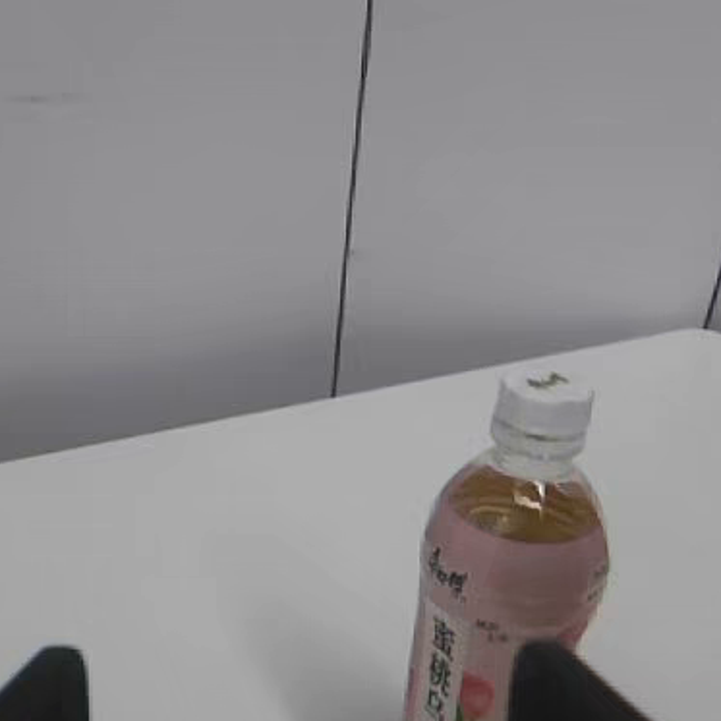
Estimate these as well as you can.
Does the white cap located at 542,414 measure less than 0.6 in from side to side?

Nope.

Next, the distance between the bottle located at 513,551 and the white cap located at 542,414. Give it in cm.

That's roughly 4.6 cm.

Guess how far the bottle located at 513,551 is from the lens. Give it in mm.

Its depth is about 310 mm.

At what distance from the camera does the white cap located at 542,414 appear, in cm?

30.7 cm.

